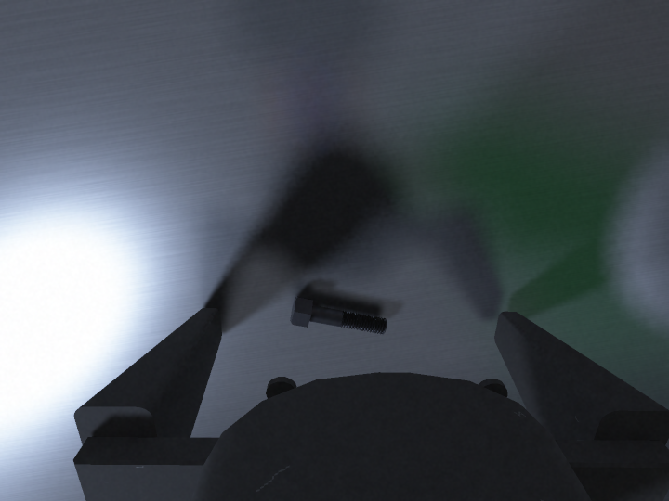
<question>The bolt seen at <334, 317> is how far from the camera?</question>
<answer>12.0cm</answer>
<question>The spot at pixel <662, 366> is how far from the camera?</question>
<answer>14.5cm</answer>
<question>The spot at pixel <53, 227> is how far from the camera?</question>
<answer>10.9cm</answer>
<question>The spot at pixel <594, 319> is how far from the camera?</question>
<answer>13.4cm</answer>
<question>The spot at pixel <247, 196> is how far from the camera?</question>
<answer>10.8cm</answer>
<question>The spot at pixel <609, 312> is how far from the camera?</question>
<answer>13.3cm</answer>
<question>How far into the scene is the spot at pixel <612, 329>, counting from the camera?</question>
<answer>13.6cm</answer>
